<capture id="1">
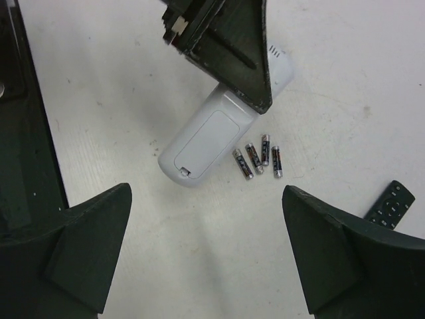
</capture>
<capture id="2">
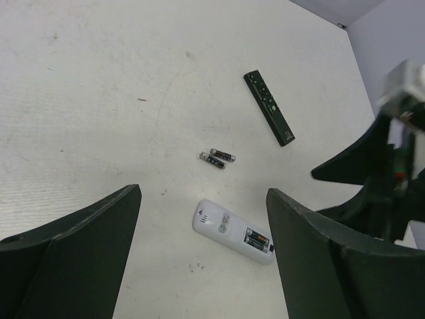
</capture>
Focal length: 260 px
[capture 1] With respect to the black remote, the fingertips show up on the left side of the frame.
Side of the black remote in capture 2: right.
